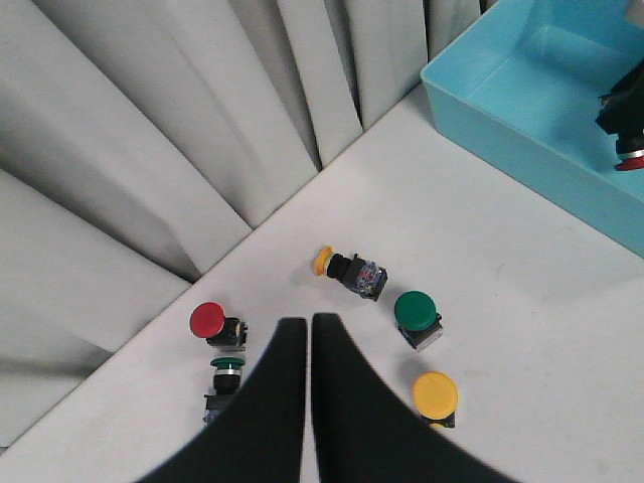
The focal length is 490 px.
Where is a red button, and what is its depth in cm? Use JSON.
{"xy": [206, 319], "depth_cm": 52.0}
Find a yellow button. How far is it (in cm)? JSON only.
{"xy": [435, 391], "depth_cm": 42.2}
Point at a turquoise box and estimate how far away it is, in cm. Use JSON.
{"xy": [515, 86], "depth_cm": 63.7}
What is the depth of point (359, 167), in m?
0.65
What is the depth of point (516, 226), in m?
0.55
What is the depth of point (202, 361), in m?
0.58
